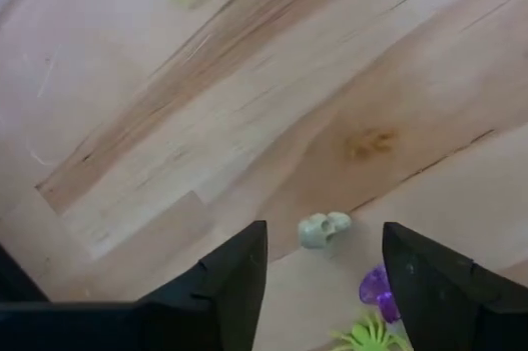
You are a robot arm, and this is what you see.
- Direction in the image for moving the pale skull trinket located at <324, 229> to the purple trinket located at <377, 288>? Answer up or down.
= down
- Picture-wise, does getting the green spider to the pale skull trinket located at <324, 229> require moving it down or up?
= up
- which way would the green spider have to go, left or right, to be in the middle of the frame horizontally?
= left
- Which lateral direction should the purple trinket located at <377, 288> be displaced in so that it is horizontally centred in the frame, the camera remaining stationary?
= left
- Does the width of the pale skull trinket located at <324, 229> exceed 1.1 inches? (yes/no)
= no
